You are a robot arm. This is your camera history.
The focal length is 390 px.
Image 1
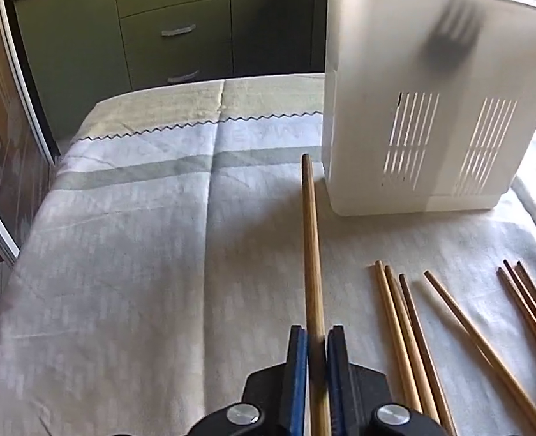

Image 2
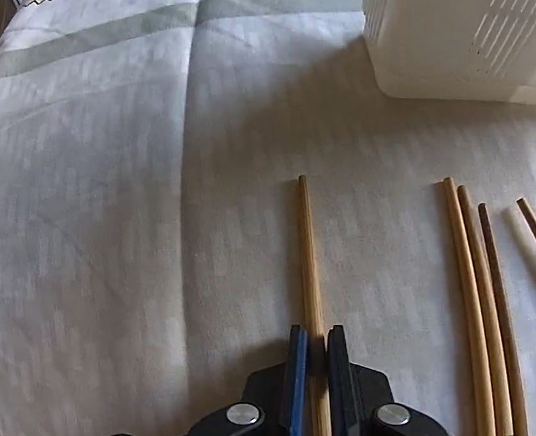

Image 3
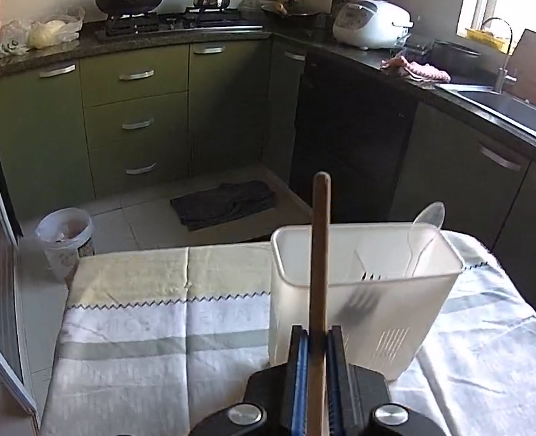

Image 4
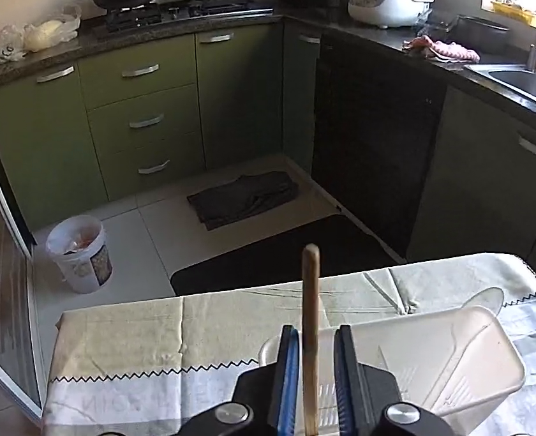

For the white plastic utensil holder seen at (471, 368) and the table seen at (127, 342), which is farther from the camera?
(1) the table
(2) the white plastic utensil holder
(1) the table
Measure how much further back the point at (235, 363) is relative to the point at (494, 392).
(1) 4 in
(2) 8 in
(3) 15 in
(2) 8 in
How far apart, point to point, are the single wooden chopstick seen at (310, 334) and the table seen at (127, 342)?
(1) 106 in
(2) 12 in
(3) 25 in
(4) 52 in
(2) 12 in
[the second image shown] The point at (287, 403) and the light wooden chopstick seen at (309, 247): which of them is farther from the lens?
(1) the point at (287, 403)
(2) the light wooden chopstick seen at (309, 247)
(2) the light wooden chopstick seen at (309, 247)
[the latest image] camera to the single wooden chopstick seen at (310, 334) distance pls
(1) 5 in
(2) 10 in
(1) 5 in
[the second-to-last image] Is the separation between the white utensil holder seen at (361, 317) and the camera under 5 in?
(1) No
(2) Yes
(1) No
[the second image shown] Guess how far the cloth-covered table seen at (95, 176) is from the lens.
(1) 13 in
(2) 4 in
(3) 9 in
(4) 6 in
(4) 6 in
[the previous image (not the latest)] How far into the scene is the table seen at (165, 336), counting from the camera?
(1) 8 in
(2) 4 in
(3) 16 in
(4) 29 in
(3) 16 in
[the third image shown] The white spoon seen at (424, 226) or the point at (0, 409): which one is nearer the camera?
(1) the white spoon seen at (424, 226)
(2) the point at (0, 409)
(1) the white spoon seen at (424, 226)
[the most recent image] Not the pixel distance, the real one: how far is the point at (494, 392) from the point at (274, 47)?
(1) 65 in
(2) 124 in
(1) 65 in
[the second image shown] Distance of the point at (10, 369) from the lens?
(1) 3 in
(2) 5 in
(2) 5 in
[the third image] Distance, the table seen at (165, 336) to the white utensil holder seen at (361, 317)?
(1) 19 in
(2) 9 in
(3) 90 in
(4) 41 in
(2) 9 in
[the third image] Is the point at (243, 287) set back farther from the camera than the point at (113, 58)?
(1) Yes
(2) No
(2) No
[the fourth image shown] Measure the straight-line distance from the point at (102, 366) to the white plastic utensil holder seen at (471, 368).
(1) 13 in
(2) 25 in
(1) 13 in
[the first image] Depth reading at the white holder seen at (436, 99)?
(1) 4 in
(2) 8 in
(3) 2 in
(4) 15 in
(2) 8 in
